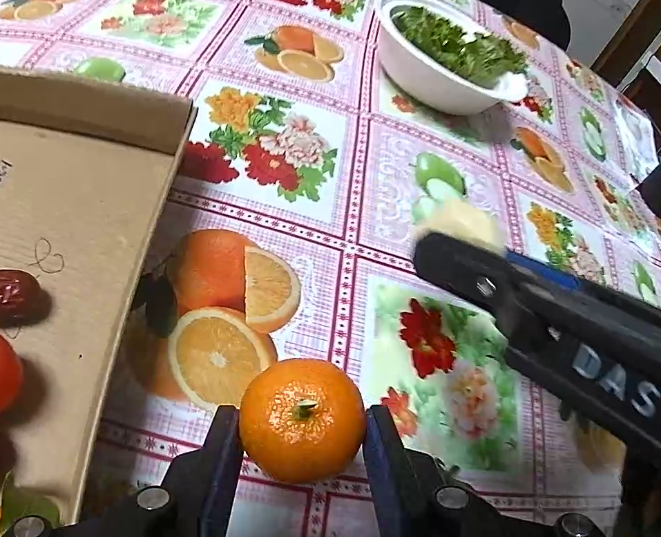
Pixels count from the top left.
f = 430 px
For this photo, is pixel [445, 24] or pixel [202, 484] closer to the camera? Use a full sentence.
Looking at pixel [445, 24] and pixel [202, 484], what sits nearer the lens is pixel [202, 484].

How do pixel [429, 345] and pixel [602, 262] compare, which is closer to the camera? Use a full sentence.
Between pixel [429, 345] and pixel [602, 262], the one closer to the camera is pixel [429, 345].

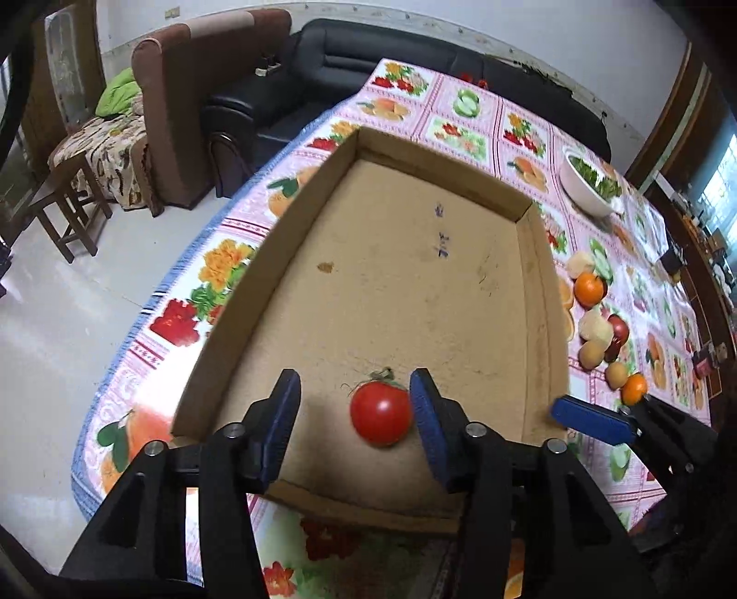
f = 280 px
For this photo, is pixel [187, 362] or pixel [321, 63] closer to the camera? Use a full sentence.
Looking at pixel [187, 362] and pixel [321, 63], what sits nearer the lens is pixel [187, 362].

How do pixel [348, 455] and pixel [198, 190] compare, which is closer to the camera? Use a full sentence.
Between pixel [348, 455] and pixel [198, 190], the one closer to the camera is pixel [348, 455].

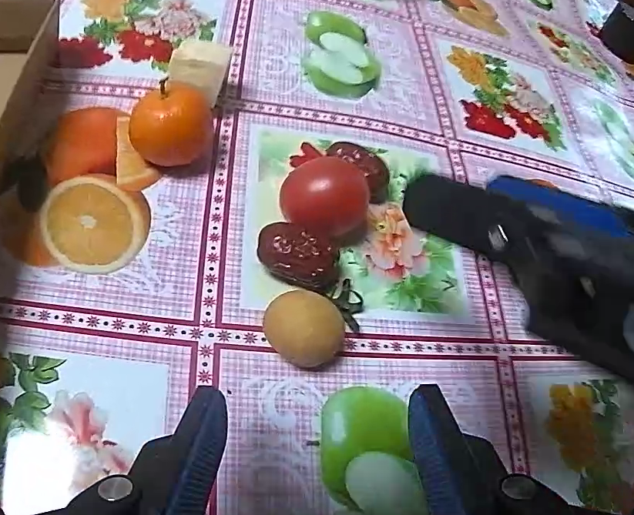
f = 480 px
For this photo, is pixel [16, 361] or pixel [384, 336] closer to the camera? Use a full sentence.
Looking at pixel [16, 361] and pixel [384, 336], what sits nearer the lens is pixel [16, 361].

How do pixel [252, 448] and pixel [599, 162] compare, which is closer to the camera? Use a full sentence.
Between pixel [252, 448] and pixel [599, 162], the one closer to the camera is pixel [252, 448].

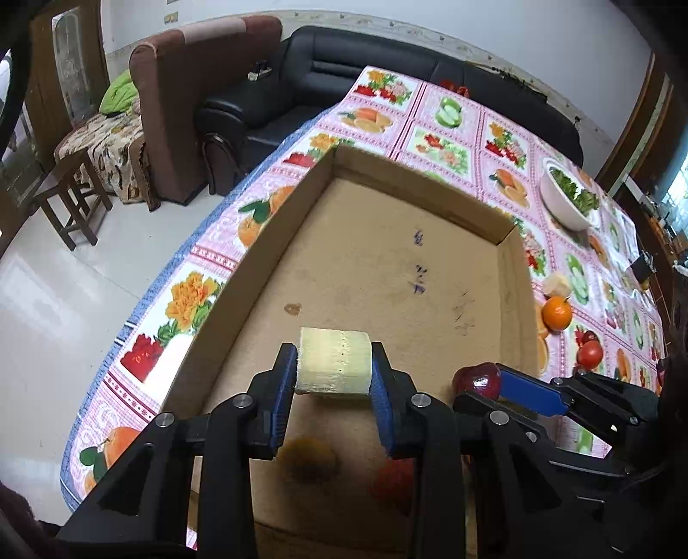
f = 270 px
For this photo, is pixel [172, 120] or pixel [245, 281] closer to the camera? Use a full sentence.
Looking at pixel [172, 120] and pixel [245, 281], what sits nearer the lens is pixel [245, 281].

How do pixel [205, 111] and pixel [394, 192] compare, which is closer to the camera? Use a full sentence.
Between pixel [205, 111] and pixel [394, 192], the one closer to the camera is pixel [394, 192].

